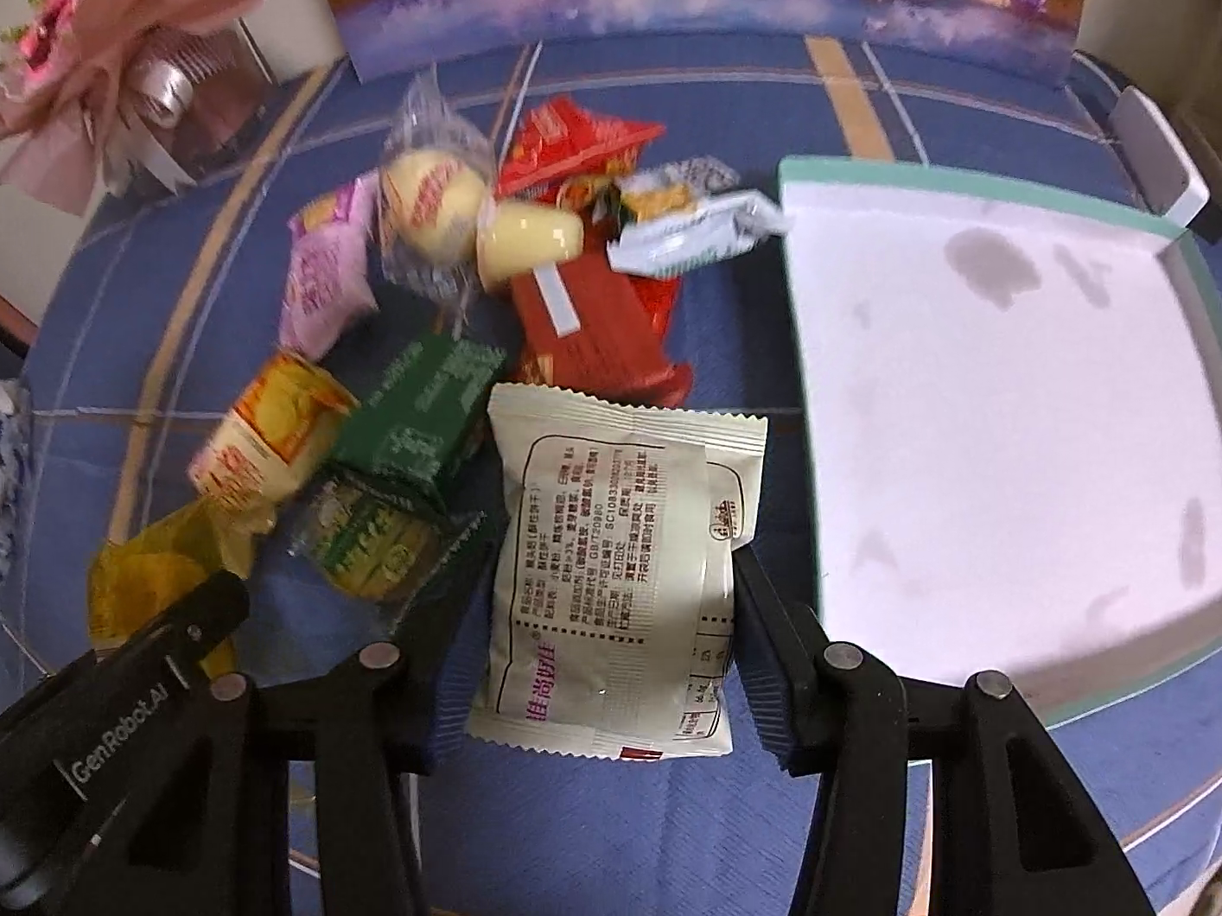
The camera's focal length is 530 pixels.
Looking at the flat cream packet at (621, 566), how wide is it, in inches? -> 1.9 inches
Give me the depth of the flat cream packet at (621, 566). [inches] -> 3.9 inches
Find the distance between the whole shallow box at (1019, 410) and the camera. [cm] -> 17.0 centimeters
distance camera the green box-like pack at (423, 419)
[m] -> 0.171 meters
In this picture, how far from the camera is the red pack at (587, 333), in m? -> 0.172 meters
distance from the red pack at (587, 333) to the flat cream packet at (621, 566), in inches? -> 3.6 inches
